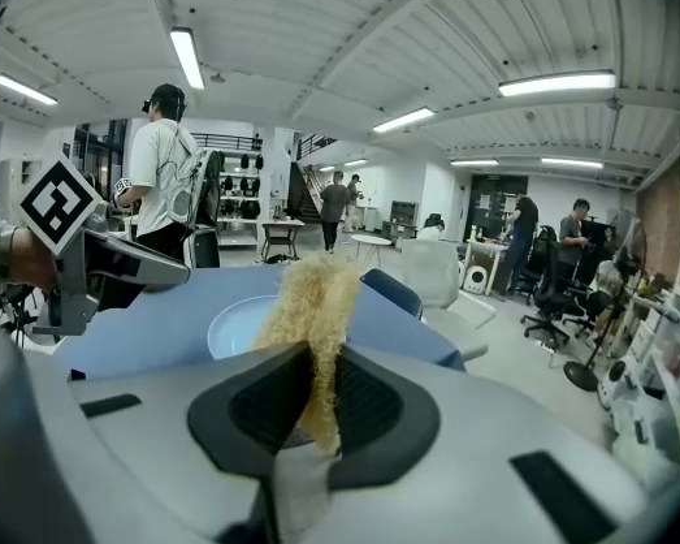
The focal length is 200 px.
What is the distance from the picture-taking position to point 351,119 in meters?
3.081

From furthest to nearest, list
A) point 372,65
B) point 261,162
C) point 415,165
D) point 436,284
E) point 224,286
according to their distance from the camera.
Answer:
point 415,165 → point 261,162 → point 372,65 → point 436,284 → point 224,286

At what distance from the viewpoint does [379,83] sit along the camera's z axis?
6.267 ft

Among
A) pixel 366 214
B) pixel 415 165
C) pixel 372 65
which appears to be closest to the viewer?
pixel 372 65

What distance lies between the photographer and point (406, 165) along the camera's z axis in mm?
4100

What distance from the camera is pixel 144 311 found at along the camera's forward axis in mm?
322

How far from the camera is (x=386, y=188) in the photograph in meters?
4.618

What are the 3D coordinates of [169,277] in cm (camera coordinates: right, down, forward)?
(-18.5, 1.2, 17.1)

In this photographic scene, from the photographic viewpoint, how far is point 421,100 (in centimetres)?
217.1

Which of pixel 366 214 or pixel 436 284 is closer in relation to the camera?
pixel 436 284

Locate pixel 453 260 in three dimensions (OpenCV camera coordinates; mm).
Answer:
(722, -57, 1181)

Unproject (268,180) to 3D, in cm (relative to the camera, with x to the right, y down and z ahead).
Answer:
(-128.8, -165.6, 316.6)

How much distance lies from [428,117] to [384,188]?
2.214m

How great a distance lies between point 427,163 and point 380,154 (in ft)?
4.480

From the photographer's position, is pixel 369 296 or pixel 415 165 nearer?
pixel 369 296

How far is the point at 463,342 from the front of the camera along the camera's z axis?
37.00 inches

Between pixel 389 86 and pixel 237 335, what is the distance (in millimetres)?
3167

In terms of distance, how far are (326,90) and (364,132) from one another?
185.3 cm

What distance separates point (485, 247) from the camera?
8.200ft

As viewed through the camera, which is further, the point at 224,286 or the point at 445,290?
the point at 445,290

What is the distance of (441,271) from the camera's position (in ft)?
3.795

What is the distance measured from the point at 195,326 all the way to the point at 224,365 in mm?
371

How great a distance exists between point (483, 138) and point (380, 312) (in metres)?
4.358
